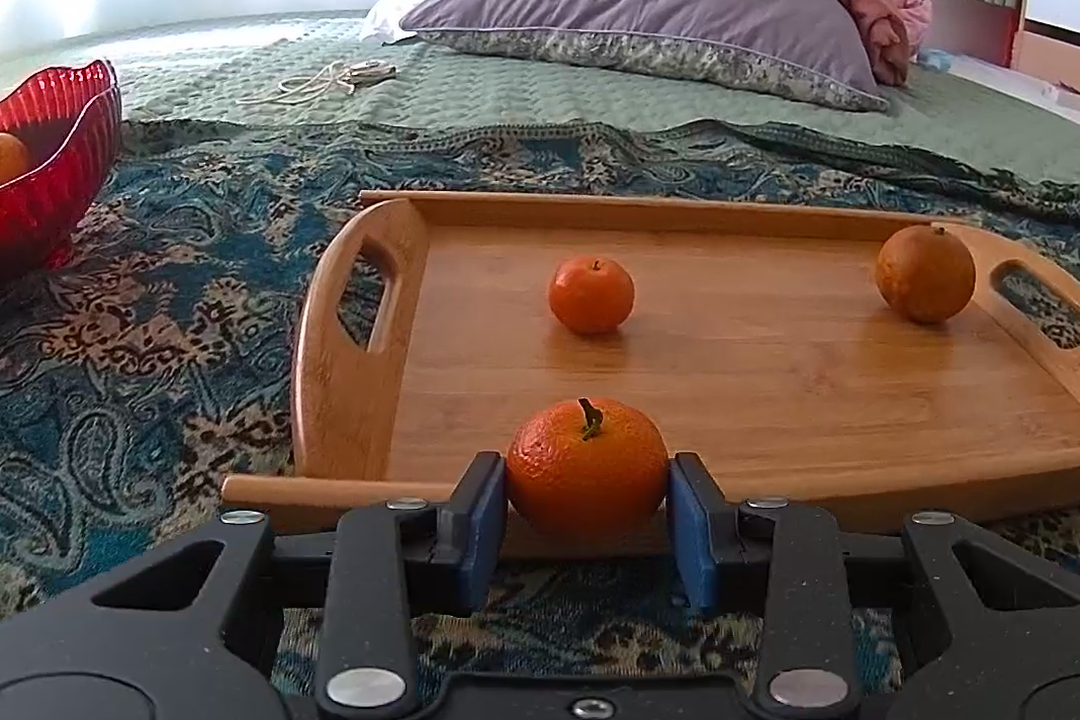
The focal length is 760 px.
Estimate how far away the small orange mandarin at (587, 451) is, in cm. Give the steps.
Real size: about 2.8 cm
Opposite edges: (585, 539), (589, 398)
Apparent size = sqrt((589 - 585)^2 + (539 - 398)^2) = 141 px
Depth = focal length * real size / apparent size = 760 * 2.8 / 141 = 15.1 cm
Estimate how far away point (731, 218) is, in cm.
43.3
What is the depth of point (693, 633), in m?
0.189
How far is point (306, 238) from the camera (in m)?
0.388
